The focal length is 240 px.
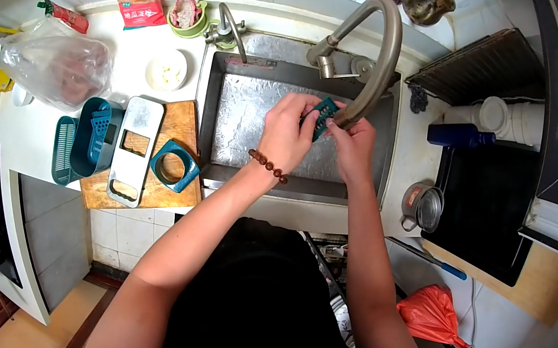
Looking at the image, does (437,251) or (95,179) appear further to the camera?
(437,251)

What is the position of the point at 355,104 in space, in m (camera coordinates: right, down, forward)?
(0.096, -0.085, 0.274)

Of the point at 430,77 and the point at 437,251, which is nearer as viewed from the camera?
the point at 430,77

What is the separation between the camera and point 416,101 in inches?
24.97

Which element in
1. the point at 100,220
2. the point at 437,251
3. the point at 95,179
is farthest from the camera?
the point at 100,220

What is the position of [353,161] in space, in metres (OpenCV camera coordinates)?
(0.119, -0.020, 0.362)

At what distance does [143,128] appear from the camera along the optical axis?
51.4cm

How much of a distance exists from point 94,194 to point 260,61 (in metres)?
0.625

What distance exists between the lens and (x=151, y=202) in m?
0.564

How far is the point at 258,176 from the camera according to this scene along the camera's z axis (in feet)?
1.082

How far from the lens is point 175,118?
0.538 meters

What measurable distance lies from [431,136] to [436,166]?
0.106 metres

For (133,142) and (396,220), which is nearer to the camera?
(133,142)

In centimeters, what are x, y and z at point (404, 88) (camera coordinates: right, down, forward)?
(40.4, -26.6, 63.6)

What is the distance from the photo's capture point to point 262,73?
2.415 ft

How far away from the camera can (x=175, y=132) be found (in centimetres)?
54.4

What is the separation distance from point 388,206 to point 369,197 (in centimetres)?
39.1

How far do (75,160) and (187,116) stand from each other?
336 mm

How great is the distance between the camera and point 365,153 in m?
0.362

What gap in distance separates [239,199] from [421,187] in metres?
0.602

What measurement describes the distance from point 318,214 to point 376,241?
0.299m

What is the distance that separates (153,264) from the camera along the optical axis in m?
0.257

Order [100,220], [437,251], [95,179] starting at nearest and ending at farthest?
[95,179], [437,251], [100,220]
